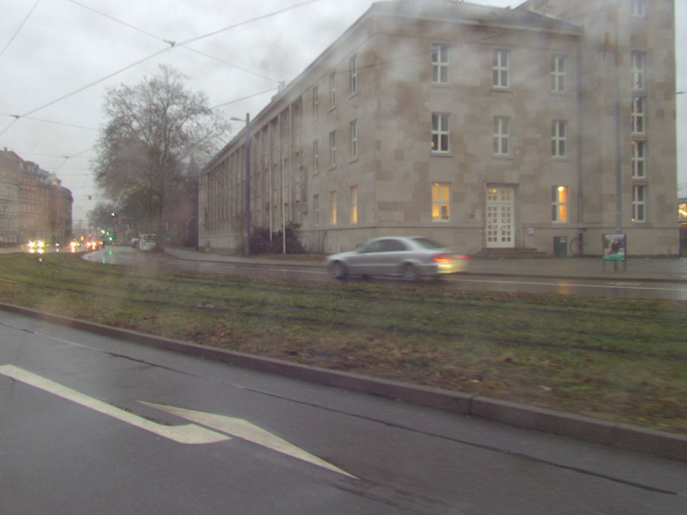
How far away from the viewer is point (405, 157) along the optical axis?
97.2 ft

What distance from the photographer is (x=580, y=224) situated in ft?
109

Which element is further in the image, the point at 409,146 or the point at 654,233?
the point at 654,233

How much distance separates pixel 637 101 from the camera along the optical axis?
33.4 meters

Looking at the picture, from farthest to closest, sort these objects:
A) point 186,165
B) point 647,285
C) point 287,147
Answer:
1. point 186,165
2. point 287,147
3. point 647,285

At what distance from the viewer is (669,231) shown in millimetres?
33697

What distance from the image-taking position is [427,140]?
1186 inches

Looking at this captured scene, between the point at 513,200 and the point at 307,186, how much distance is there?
13.6 m

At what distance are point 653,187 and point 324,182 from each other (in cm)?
1795

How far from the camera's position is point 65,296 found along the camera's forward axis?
44.4ft

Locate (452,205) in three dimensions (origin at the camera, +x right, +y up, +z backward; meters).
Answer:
(5.52, 2.63, -30.78)

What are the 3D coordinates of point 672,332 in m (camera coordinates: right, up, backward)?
(4.49, -0.99, -8.74)

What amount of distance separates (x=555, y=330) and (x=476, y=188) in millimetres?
23290

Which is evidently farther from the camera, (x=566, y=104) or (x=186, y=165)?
(x=186, y=165)

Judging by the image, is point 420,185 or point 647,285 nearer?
point 647,285

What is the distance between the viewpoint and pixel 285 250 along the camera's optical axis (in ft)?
111

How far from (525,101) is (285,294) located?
901 inches

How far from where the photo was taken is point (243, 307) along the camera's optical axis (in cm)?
1133

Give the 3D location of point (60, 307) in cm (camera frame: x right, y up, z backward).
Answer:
(-575, -99, -1121)

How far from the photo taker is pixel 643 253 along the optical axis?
1304 inches

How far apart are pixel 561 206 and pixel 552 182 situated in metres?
1.49

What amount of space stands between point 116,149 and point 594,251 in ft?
119

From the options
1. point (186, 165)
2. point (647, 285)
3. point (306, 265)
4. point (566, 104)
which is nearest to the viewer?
point (647, 285)
